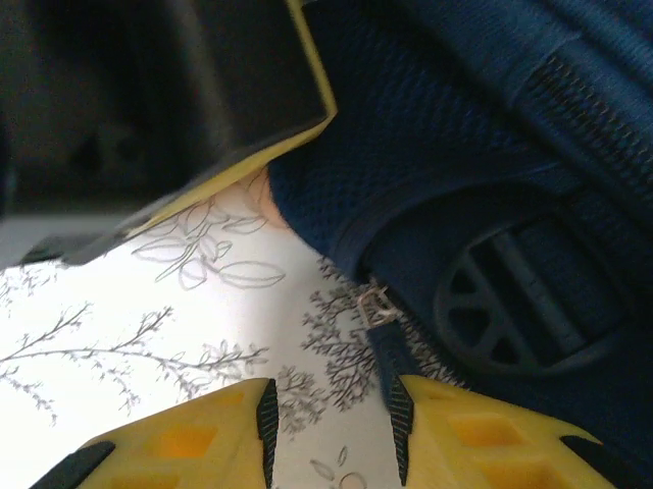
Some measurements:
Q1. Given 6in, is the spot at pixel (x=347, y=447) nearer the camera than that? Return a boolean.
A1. True

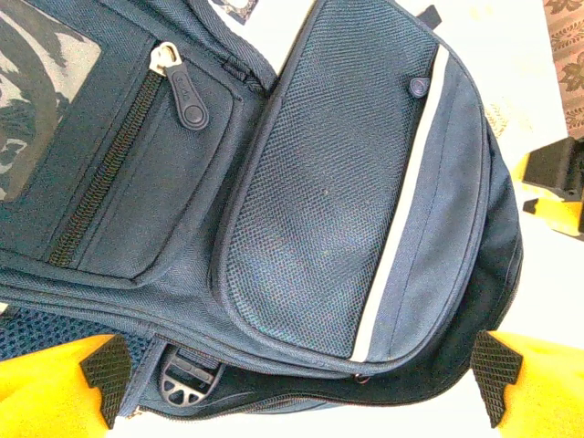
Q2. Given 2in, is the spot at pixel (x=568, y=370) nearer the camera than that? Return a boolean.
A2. False

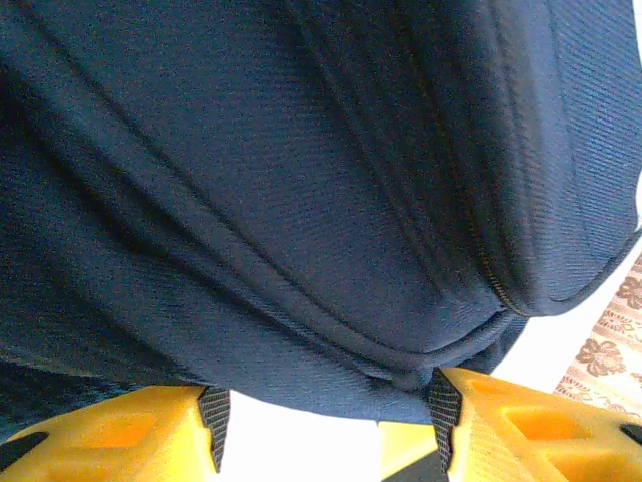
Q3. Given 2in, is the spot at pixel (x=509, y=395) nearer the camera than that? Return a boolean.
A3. False

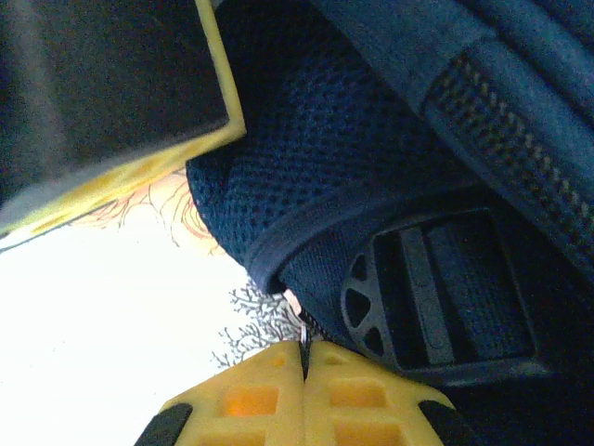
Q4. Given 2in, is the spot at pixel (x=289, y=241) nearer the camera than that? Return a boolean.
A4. False

